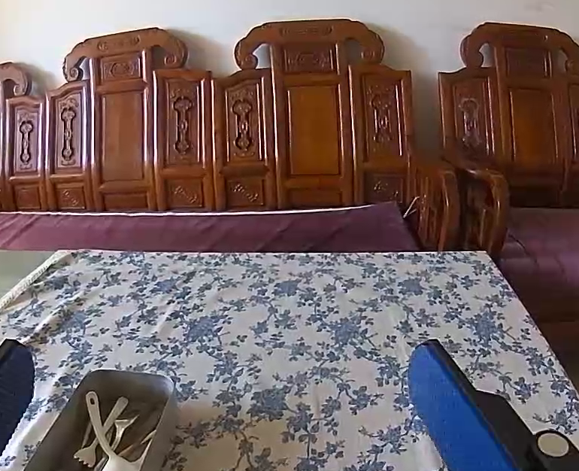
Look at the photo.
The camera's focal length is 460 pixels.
I'm trying to figure out if point column 319, row 372 or the tin at pixel column 104, row 451 is closer to the camera. Which?
The tin at pixel column 104, row 451 is in front.
how far is it point column 131, row 328 to the tin at pixel column 104, row 451
It's about 289 mm.
Identify the one closer to the camera: point column 277, row 185 or point column 449, row 305.
Going with point column 449, row 305.
Can you measure point column 449, row 305 to point column 250, row 26?
Best guess: 1235 mm.
Any idea how far point column 319, row 372 is from point column 277, row 185?
1050 mm or so.
